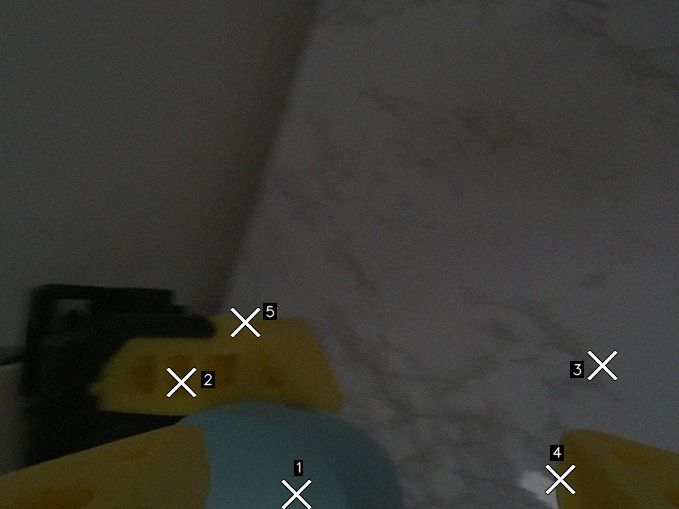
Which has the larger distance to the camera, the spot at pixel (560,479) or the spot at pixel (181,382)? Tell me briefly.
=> Looks like the spot at pixel (181,382).
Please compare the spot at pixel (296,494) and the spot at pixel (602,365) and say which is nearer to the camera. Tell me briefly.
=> The spot at pixel (296,494), I think.
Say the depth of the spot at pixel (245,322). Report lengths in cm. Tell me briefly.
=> Somewhere near 14.4 cm.
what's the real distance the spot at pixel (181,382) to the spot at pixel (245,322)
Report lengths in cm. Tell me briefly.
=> Around 2.4 cm.
